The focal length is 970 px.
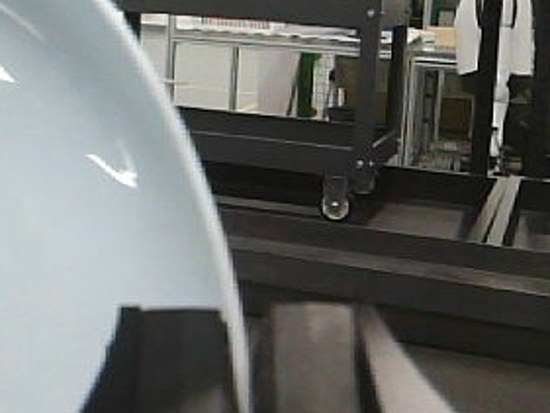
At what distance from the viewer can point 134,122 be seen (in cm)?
14.4

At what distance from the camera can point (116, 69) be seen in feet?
0.463

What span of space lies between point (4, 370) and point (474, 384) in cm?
88.9

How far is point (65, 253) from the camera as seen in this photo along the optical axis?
0.152 metres

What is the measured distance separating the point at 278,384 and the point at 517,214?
1797 millimetres

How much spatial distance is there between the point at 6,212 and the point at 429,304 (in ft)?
3.077

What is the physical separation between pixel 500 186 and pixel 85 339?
5.959ft

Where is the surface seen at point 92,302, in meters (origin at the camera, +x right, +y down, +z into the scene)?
(-0.028, 0.015, 0.152)

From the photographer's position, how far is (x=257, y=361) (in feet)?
0.333

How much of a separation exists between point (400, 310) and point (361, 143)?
0.755 m

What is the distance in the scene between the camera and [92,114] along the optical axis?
14.9 cm

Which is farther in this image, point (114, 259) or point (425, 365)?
point (425, 365)

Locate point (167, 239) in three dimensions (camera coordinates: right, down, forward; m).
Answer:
(-0.016, 0.005, 0.145)

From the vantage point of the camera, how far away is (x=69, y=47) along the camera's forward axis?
0.482 ft

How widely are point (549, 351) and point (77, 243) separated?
3.118 feet

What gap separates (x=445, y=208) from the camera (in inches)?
75.31

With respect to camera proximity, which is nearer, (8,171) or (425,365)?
(8,171)

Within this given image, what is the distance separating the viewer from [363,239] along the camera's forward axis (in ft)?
4.235

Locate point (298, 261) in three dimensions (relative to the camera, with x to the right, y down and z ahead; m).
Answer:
(0.026, 0.060, 1.090)

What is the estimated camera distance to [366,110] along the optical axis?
5.610 feet

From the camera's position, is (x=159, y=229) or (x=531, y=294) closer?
(x=159, y=229)
